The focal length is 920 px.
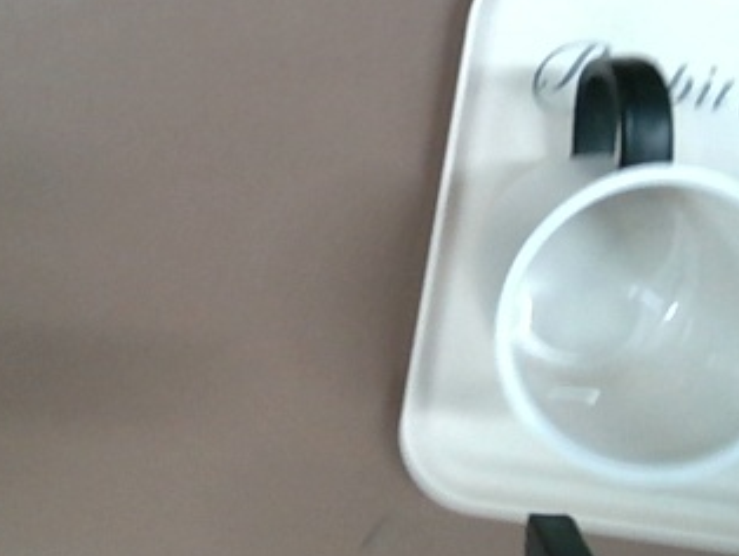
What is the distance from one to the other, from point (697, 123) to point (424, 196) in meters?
0.10

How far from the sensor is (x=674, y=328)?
35.2cm

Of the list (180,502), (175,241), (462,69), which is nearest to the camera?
(462,69)

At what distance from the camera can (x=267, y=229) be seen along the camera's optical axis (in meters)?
0.35

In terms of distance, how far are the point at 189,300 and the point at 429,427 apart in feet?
0.35

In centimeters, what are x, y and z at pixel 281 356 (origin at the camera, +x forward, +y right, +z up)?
(35.8, -3.5, -3.0)

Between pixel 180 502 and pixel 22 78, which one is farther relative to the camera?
pixel 180 502

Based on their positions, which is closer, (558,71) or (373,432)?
(558,71)

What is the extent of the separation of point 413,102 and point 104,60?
0.12 m

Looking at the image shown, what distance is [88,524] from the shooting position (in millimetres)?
371

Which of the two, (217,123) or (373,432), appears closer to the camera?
(217,123)

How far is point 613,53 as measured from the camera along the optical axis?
13.07 inches

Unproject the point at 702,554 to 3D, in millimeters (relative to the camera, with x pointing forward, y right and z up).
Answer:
(382, 133, -110)

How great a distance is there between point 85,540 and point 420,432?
14.4cm

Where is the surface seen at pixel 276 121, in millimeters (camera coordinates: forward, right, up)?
(338, -35, 59)

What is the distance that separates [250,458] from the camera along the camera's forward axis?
0.37 m

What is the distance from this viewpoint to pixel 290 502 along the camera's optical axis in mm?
372

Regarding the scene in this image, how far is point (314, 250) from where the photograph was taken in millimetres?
349

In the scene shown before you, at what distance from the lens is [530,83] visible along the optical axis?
0.33 m

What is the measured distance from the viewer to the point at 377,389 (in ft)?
1.19

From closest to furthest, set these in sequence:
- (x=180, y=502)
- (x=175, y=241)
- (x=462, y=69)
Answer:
(x=462, y=69), (x=175, y=241), (x=180, y=502)

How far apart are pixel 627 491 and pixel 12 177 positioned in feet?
0.88

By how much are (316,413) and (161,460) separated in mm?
65
